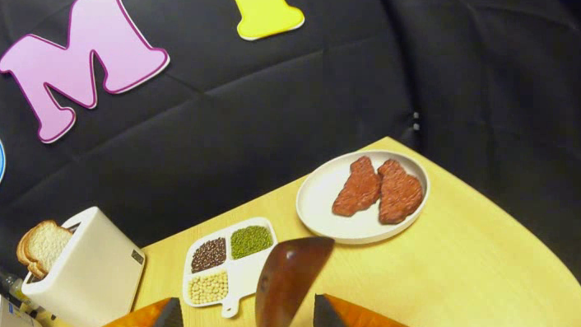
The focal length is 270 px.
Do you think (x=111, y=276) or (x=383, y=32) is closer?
(x=111, y=276)

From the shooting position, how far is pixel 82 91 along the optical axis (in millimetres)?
409

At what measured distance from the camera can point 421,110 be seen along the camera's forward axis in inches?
26.92

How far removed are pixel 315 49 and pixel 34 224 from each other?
0.869m

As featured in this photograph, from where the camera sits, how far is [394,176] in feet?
1.208

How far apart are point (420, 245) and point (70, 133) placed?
0.677 metres

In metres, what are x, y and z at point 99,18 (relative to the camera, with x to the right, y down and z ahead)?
(-0.376, -0.369, 0.365)

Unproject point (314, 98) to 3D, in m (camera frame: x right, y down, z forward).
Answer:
(0.060, -0.170, 0.596)

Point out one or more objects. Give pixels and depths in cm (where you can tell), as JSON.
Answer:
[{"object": "brown wooden spoon", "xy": [285, 296], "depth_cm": 10.7}, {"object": "bread slice", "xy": [44, 244], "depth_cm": 24.4}, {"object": "wooden table", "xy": [474, 279]}, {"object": "white toaster", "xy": [87, 271], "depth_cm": 27.1}]

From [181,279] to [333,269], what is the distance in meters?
0.243

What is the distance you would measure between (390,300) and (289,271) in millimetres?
195

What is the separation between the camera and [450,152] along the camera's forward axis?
669 mm

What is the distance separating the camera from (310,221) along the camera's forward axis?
0.365 m

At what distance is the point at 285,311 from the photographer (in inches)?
4.32

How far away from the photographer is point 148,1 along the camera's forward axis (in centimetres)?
39.3

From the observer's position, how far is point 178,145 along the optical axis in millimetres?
526

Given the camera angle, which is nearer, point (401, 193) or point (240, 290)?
point (240, 290)
